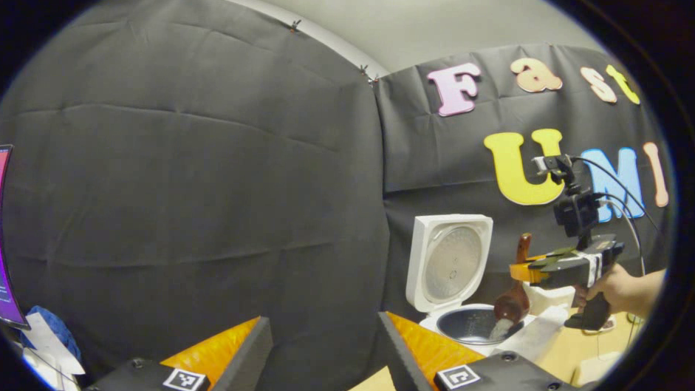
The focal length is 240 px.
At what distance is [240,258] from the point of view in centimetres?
57.7

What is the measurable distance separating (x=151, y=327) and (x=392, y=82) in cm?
169.0

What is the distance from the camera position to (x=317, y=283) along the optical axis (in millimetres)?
775

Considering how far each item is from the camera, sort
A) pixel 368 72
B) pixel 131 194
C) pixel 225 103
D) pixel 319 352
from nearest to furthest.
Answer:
pixel 131 194 < pixel 225 103 < pixel 319 352 < pixel 368 72

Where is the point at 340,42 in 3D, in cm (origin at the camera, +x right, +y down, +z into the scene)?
(-2.9, -231.8, 252.0)

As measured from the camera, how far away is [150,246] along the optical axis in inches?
15.53

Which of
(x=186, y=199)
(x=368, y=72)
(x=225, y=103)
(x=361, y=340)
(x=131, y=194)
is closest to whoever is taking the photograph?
(x=131, y=194)

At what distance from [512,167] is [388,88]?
90.0cm

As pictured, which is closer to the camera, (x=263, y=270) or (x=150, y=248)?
(x=150, y=248)

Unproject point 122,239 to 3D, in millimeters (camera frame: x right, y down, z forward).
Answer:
(-505, 101, 340)

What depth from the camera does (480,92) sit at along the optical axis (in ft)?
2.991

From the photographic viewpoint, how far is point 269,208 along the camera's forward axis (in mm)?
678

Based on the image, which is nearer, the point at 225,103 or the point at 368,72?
the point at 225,103

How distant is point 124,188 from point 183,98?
0.319 m

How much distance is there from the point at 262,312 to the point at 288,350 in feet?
0.702

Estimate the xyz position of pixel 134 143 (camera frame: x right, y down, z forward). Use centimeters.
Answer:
(-50.2, -15.9, 38.0)

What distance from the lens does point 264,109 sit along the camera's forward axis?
0.708 m

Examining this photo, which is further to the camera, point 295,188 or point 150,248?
point 295,188

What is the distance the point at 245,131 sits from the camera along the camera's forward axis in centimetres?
64.4

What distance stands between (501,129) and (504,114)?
0.304 feet

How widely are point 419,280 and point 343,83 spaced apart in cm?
111.4

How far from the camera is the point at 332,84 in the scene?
1.047 metres

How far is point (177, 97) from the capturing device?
0.471 m
